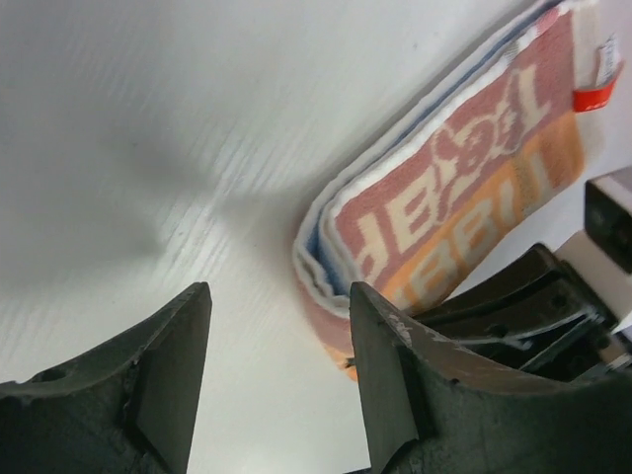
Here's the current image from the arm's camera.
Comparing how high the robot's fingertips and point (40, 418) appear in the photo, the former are higher.
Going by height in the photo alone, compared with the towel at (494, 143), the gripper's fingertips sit lower.
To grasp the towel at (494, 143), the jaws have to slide right.
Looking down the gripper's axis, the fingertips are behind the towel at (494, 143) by 107 mm.
